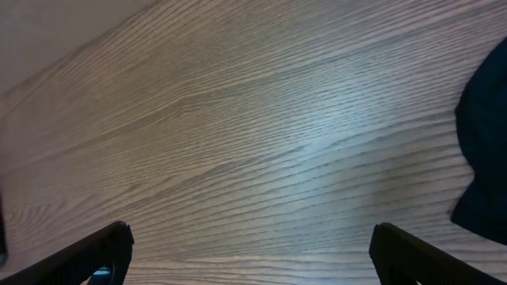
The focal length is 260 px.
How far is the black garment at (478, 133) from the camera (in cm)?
23.5
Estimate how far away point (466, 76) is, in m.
0.236
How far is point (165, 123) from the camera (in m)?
0.375
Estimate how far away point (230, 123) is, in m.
0.333
